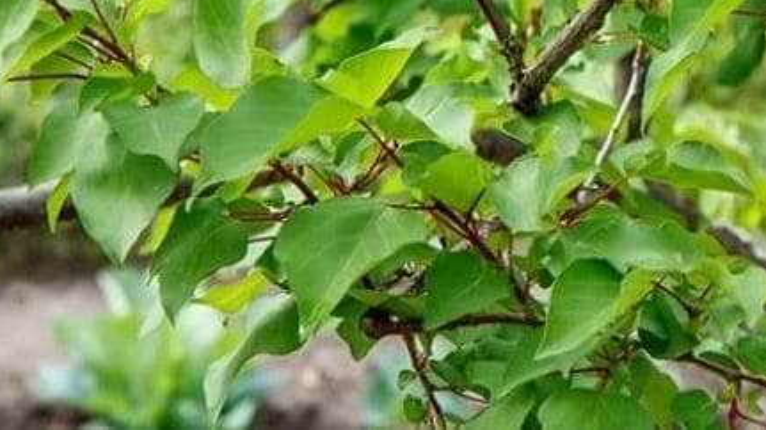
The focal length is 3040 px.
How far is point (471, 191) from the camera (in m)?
1.104
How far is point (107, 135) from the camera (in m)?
1.085
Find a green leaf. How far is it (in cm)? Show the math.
Position in the image: (267, 127)
Endpoints: (201, 157), (338, 96)
Span in the image = √((338 - 201)² + (157 - 96)²) = 150 px
Real span ≈ 5.2 cm
Distance = focal length · real span / span in the image = 3040 · 5.2 / 150 = 105.4 cm
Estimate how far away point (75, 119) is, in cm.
109.8
